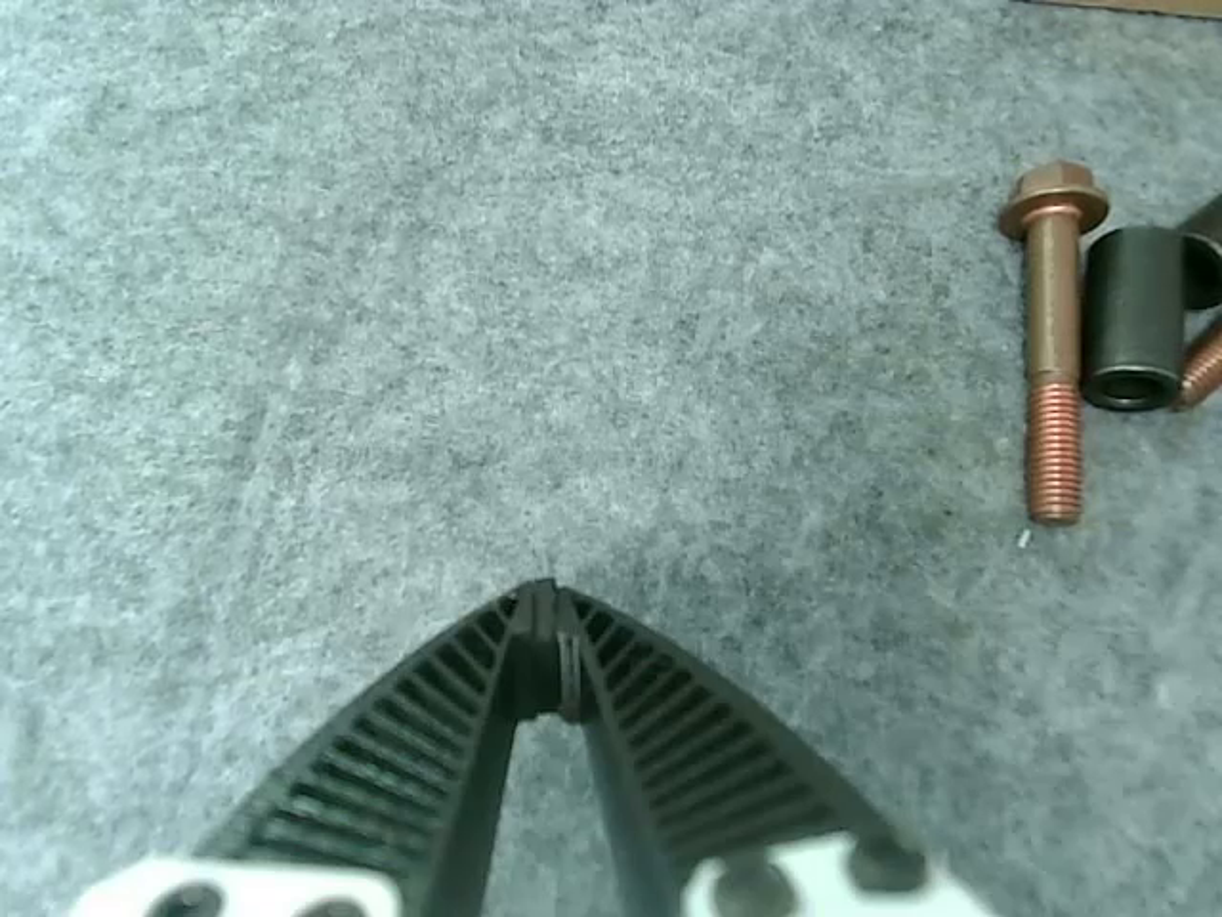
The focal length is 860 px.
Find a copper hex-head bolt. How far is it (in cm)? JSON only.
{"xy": [1058, 205], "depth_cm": 18.0}
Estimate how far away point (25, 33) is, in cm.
19.8
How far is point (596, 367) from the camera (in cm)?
17.7
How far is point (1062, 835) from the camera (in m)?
0.152
